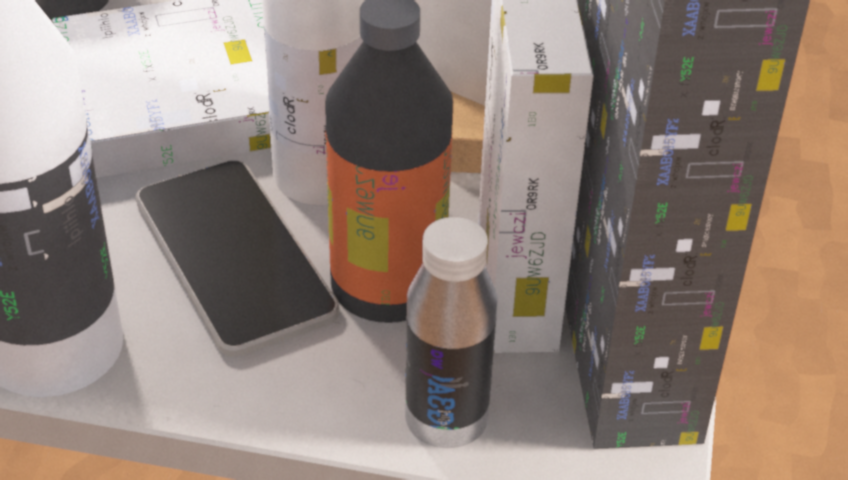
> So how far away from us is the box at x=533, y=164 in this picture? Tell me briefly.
Somewhere near 0.724 metres.
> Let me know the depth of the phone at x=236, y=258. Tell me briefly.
Depth: 0.855 metres.
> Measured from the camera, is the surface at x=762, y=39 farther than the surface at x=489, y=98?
no
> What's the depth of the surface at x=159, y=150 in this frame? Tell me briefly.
Estimated at 0.916 metres.
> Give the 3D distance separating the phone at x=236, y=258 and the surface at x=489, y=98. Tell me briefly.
About 0.177 metres.
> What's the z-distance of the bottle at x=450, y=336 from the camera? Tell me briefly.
Roughly 0.711 metres.
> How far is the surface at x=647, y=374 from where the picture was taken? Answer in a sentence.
Its depth is about 0.732 metres.
